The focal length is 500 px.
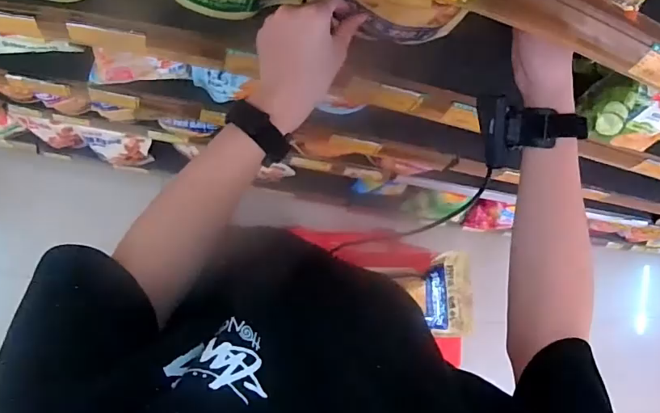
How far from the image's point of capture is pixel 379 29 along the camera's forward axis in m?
0.459

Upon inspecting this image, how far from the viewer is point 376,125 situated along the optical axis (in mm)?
890

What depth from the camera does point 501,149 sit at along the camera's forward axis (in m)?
0.447

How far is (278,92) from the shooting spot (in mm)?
391

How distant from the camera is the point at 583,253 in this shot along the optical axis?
39.7 cm

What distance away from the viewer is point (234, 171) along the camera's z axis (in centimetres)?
39.8

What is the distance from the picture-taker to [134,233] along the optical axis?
15.26 inches

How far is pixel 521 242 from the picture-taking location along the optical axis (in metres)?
0.418

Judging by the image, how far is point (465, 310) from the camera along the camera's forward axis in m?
0.982
